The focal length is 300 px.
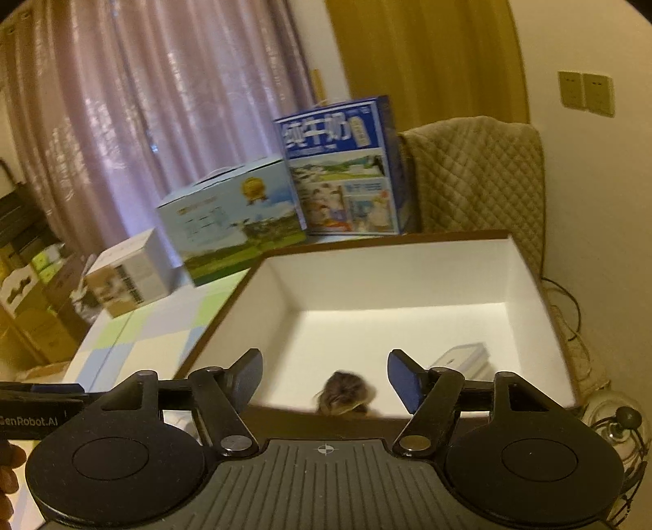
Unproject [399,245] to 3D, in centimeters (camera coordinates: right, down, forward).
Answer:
(9.4, -4.7, 37.7)

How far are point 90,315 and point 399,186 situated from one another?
50.27 inches

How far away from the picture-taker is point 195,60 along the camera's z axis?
1.101 m

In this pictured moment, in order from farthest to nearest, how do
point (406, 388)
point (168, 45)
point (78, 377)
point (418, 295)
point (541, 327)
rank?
point (168, 45)
point (78, 377)
point (418, 295)
point (541, 327)
point (406, 388)

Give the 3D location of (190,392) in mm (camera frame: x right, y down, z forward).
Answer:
(-41, 33, 82)

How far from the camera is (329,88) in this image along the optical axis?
0.788 meters

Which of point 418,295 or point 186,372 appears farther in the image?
point 418,295

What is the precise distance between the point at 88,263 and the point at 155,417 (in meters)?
1.434

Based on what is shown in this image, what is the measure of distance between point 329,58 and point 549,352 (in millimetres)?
769

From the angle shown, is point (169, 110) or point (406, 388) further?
point (169, 110)

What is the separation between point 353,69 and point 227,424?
70.8 cm

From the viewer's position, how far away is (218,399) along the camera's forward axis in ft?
0.248

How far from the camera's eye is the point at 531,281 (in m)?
0.261

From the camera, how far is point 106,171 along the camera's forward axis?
1.298 metres

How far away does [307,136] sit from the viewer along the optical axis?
1.834 feet

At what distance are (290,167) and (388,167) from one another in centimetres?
21.3

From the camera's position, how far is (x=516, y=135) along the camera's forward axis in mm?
605

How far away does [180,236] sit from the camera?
22.85 inches

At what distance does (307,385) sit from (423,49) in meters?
0.733

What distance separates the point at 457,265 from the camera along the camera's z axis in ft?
1.217

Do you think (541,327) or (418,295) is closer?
(541,327)

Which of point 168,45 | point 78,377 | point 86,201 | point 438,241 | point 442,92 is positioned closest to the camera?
point 438,241

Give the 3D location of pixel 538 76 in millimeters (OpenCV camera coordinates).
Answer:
(555, -539, 510)
